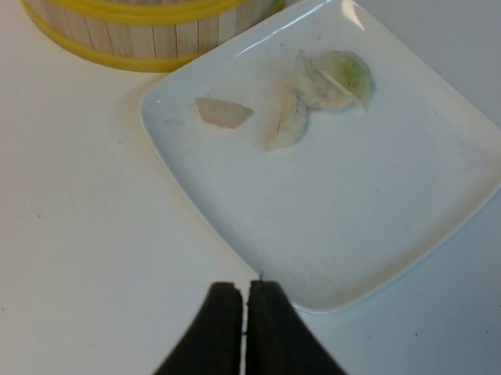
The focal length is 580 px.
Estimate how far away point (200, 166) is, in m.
0.461
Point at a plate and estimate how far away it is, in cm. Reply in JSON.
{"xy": [332, 210], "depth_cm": 45.0}
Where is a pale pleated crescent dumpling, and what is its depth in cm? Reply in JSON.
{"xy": [223, 114], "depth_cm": 48.4}
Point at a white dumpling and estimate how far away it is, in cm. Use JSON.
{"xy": [324, 95], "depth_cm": 49.7}
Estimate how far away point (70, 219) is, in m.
0.437
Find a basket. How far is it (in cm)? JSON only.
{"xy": [132, 37], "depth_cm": 47.0}
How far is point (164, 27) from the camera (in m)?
0.464
